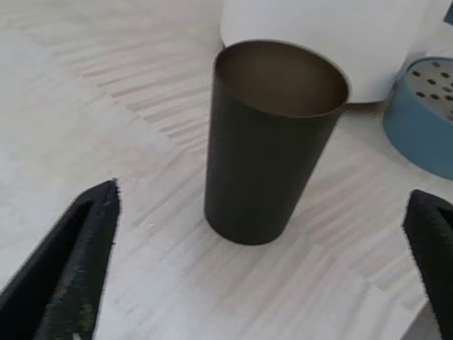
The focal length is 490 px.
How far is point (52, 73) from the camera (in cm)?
45.9
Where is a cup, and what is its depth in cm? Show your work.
Position in the image: (279, 87)
Edges: (210, 224), (298, 46)
Apparent size = √((298 − 210)² + (224 − 46)²) = 199 px
Actual size ≈ 12.9 cm
Distance from the camera = focal length × actual size / apparent size = 490 × 12.9 / 199 = 31.8 cm
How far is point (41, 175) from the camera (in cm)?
35.9
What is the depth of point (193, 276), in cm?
31.5
